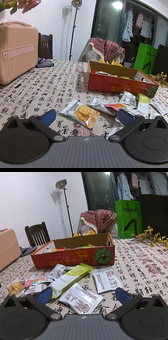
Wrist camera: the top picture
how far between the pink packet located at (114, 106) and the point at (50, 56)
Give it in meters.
It comes to 1.112 meters.
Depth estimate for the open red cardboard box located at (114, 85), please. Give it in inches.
13.5 inches or so.
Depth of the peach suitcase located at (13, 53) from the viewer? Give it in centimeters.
I'd estimate 29.4 centimeters.
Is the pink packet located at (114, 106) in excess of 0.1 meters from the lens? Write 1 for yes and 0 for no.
1
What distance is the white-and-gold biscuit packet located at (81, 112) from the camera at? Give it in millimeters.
Estimated at 226 millimeters.
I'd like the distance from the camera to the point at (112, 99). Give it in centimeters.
Estimated at 32.7 centimeters.
